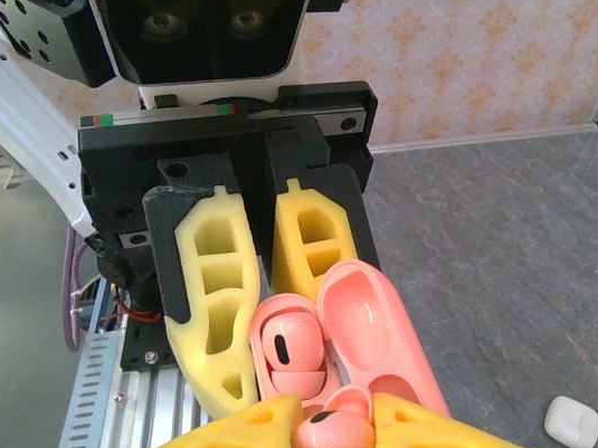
- if the hand moves 40 centimeters straight ahead, does it still fall short of the small white rounded case near (571,422)
Answer yes or no.
- no
- Need to align with the small white rounded case near (571,422): what's my horizontal and vertical correction in cm? Answer in a sentence.
- To center the small white rounded case near (571,422) on the tool axis, the gripper moves 22.0 centimeters right and 24.9 centimeters down.
